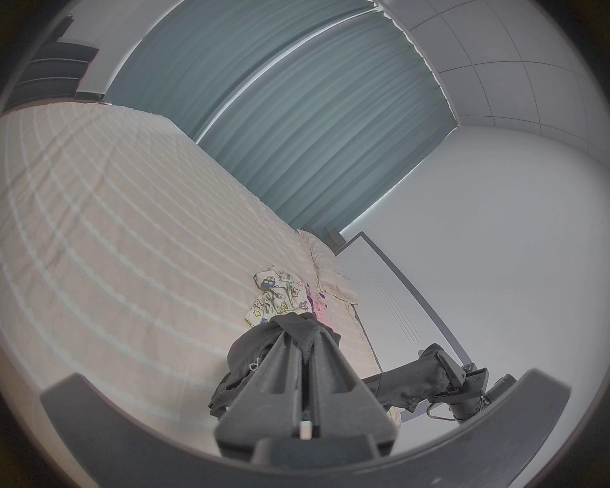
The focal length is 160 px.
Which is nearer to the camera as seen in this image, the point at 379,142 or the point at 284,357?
the point at 284,357

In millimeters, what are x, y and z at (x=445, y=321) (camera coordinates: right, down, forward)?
(763, 421, 662)

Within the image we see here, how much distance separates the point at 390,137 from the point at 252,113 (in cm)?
141.4

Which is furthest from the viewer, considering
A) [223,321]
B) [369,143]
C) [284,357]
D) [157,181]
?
[369,143]

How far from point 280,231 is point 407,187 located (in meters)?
1.436

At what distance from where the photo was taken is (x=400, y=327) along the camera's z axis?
82.8 centimetres

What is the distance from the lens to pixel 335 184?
5.485 ft

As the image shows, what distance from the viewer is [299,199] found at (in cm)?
170.5

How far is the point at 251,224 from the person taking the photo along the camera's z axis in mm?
874

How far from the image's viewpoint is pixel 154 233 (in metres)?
0.344

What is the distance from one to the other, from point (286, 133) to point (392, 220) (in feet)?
4.228

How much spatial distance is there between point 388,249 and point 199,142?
1.983 metres

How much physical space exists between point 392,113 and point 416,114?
342 mm

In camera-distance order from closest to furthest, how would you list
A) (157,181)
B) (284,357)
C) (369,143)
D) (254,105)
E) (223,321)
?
(284,357) < (223,321) < (157,181) < (254,105) < (369,143)

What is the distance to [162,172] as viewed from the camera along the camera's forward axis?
0.508m

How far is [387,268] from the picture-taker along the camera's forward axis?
115.3 centimetres

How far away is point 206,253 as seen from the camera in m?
0.470

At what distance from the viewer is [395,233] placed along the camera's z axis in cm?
133.3

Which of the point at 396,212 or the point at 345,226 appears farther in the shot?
the point at 345,226

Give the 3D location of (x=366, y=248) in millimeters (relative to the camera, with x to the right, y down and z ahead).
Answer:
(562, 40, 1441)

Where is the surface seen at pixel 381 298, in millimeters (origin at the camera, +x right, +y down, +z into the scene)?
(531, 375, 1044)

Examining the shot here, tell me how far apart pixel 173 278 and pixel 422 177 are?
6.870 ft

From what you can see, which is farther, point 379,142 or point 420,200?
point 379,142
